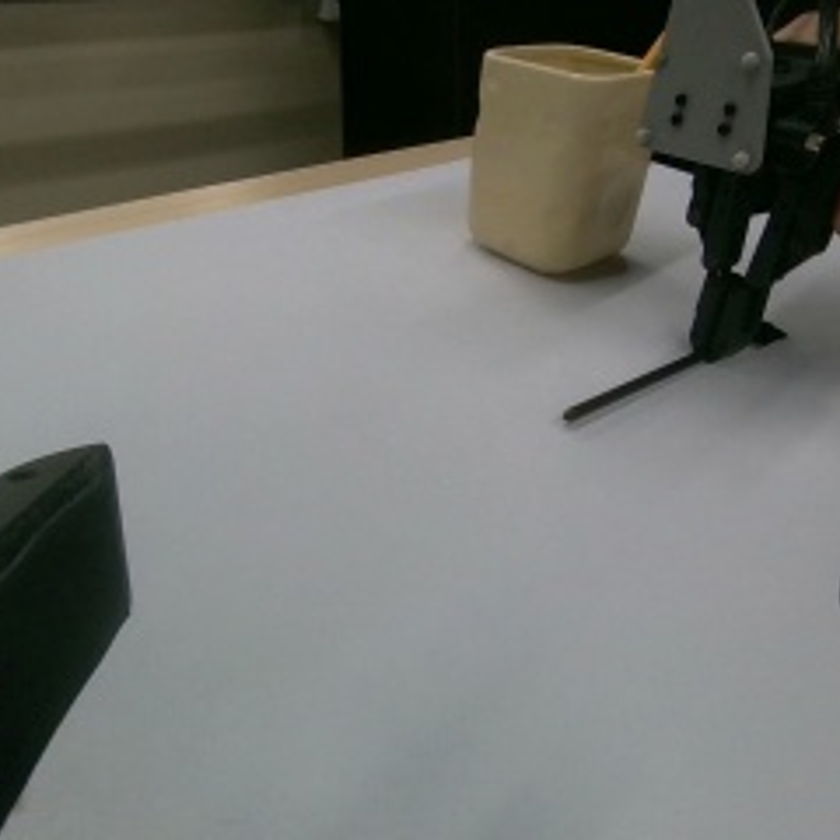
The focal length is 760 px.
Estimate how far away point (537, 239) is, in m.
0.426
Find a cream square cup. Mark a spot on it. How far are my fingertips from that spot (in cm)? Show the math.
Where the fingertips would meet: at (479, 464), depth ≈ 11.2 cm
Cream square cup: at (561, 159), depth ≈ 39.7 cm
Ahead = object depth − fingertip depth = 39.7 − 11.2 = 28.5 cm
Right of the fingertips ≈ 7.0 cm
Down from the fingertips ≈ -14.3 cm
Total distance = √(ahead² + right² + down²) = √(28.5² + 7.0² + (-14.3)²) = 32.6 cm
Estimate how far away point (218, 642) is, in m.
0.216
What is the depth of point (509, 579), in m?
0.244
